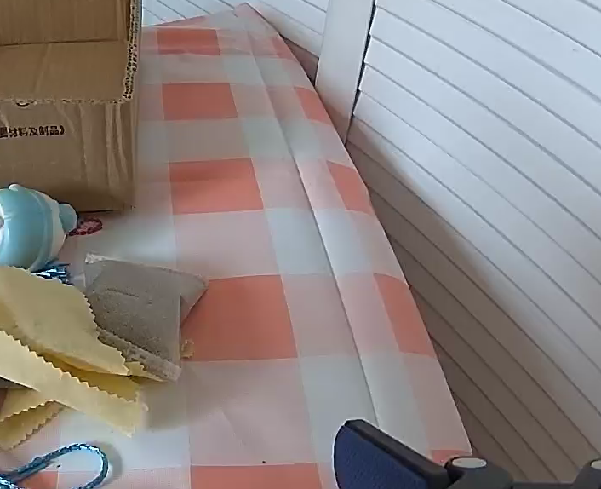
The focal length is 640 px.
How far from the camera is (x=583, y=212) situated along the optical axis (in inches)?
14.70

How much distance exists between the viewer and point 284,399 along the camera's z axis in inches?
11.04

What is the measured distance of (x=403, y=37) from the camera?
0.45m

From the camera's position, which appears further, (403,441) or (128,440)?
(403,441)

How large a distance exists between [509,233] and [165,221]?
0.771 ft

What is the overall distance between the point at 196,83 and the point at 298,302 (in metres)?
0.24

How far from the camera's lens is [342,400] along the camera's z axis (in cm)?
28.6

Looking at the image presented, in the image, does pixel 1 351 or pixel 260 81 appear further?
pixel 260 81

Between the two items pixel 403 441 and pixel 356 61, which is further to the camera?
pixel 356 61

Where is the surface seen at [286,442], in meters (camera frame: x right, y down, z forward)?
(-0.004, 0.084, 0.263)

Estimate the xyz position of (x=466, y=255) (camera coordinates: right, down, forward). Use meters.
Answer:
(0.125, 0.007, 0.467)

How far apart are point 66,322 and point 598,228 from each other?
12.25 inches

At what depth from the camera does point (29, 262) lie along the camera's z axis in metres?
0.30

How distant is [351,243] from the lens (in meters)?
0.37

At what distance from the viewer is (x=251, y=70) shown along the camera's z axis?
0.53 m

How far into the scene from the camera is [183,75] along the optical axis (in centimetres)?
50.0

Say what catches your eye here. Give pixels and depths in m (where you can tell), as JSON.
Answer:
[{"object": "blue cord", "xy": [27, 479]}, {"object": "checked tablecloth", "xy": [240, 244], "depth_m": 0.355}]

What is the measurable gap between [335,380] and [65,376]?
0.417 feet
